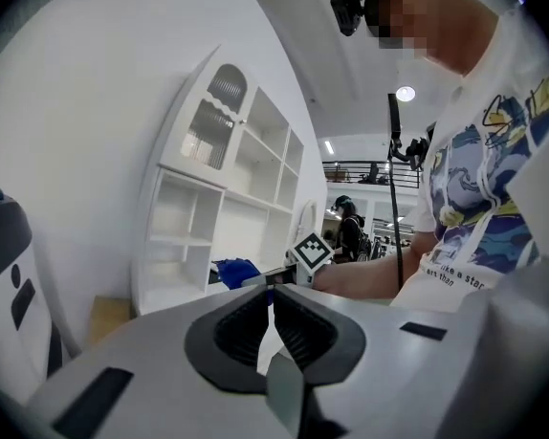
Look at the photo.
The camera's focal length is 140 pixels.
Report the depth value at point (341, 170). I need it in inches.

The camera is 175.8 in from point (341, 170).

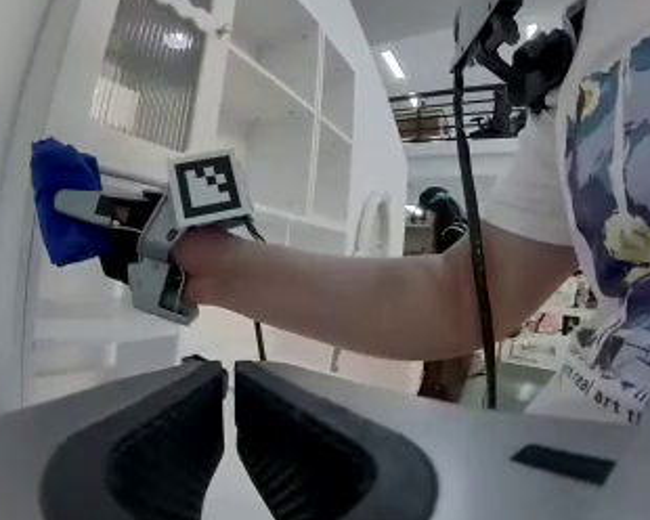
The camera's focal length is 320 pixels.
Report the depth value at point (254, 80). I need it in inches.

The camera is 25.8 in from point (254, 80).

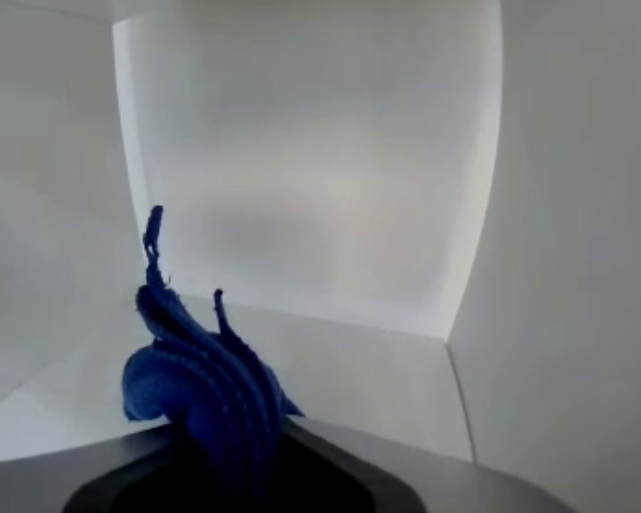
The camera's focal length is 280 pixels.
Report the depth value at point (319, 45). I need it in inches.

The camera is 6.1 in from point (319, 45).

